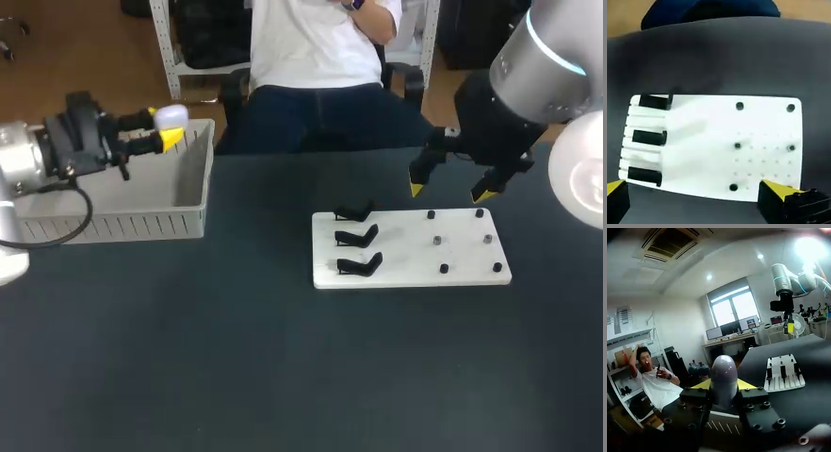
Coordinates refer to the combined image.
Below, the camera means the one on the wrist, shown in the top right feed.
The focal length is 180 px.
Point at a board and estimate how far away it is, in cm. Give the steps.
Position in the image: (709, 144)
Edges: (709, 197), (712, 95)
Size in the image = √((712 - 709)² + (197 - 95)²) = 102 px
Actual size ≈ 16.0 cm
Depth = focal length × actual size / size in the image = 180 × 16.0 / 102 = 28.2 cm
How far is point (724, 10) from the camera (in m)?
0.698
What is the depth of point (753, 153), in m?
0.250
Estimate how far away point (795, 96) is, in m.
0.262
